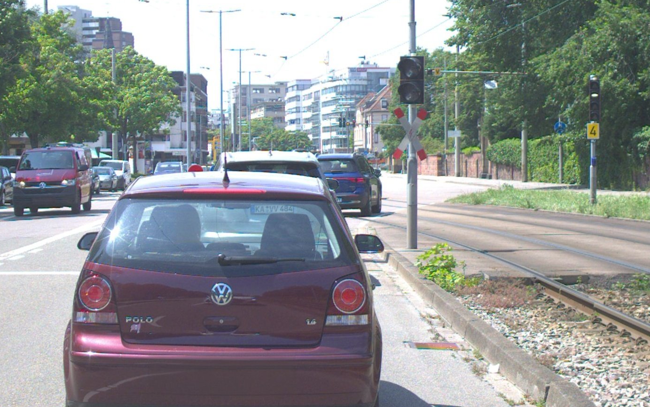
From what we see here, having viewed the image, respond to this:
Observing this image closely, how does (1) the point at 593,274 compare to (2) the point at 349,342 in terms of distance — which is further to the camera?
(1) the point at 593,274

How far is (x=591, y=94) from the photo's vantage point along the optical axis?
6393cm

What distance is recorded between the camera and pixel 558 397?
10256mm

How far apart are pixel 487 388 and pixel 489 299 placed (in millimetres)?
6580

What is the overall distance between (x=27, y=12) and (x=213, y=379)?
61.3 meters

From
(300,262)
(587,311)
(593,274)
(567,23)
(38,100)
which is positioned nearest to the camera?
(300,262)

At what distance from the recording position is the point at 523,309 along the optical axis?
16788 mm

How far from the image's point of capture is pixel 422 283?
66.4 feet

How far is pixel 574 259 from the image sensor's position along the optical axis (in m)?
22.7

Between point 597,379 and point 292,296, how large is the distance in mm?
4291

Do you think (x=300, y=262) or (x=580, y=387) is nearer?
(x=300, y=262)

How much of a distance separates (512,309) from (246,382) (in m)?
9.30

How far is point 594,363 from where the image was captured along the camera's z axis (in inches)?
473

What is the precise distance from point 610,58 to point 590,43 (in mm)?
1015

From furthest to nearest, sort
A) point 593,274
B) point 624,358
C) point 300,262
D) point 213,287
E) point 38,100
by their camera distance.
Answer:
point 38,100
point 593,274
point 624,358
point 300,262
point 213,287

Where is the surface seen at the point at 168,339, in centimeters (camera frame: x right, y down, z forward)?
(-74, 63, 757)

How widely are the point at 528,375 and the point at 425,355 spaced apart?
6.16 feet

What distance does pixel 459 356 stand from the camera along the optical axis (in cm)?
1313

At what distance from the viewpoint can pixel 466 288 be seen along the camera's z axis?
60.0ft

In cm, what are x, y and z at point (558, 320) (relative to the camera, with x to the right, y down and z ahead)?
(231, 115, 1604)

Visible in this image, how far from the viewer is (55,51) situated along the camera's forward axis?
76.6 meters

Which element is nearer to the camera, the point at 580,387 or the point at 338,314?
the point at 338,314

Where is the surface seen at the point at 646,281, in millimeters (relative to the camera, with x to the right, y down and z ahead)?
(3829, 916, 19292)
